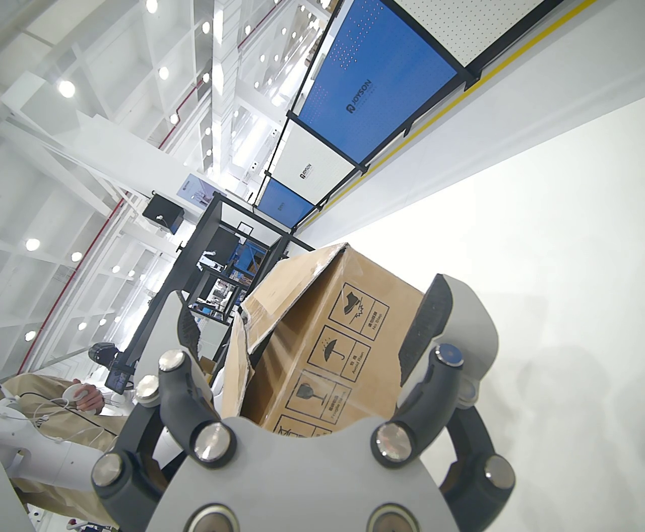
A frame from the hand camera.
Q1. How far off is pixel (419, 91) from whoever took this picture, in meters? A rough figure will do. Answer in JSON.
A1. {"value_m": 2.05}

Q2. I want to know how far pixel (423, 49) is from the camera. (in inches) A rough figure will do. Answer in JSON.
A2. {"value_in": 68}

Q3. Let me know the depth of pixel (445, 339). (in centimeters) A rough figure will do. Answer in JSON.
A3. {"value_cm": 8}

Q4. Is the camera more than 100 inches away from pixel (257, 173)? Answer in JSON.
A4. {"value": true}

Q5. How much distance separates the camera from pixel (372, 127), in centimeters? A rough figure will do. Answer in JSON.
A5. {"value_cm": 258}

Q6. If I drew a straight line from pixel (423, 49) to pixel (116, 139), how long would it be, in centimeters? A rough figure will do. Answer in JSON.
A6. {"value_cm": 421}

